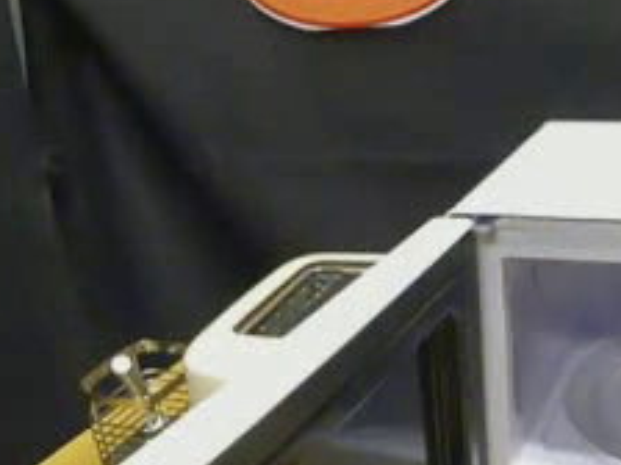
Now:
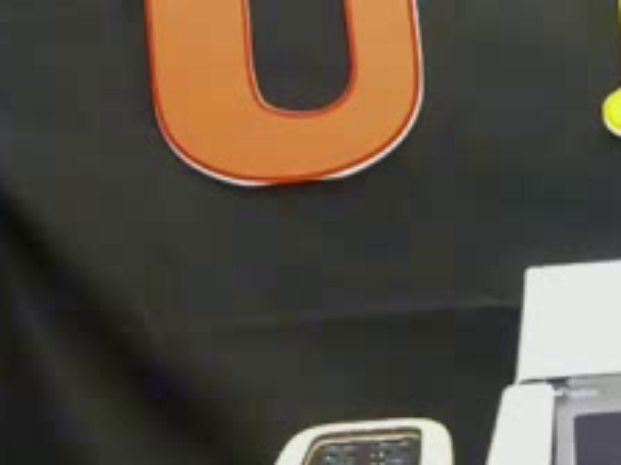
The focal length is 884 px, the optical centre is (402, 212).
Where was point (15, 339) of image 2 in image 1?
[97, 168]
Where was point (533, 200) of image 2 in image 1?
[585, 64]
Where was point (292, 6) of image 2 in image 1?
out of view
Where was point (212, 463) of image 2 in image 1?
hidden
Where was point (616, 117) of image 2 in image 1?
out of view
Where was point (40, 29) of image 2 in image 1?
out of view
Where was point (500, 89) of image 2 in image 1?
out of view
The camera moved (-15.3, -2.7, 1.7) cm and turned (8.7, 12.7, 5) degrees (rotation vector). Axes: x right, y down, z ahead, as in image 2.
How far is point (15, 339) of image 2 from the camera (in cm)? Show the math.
Match in image 1: (97, 168)
Lens distortion: too large to triangulate
Depth: about 85.9 cm
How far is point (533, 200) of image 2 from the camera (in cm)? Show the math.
Match in image 1: (585, 64)
Lens distortion: too large to triangulate
Depth: about 85.0 cm
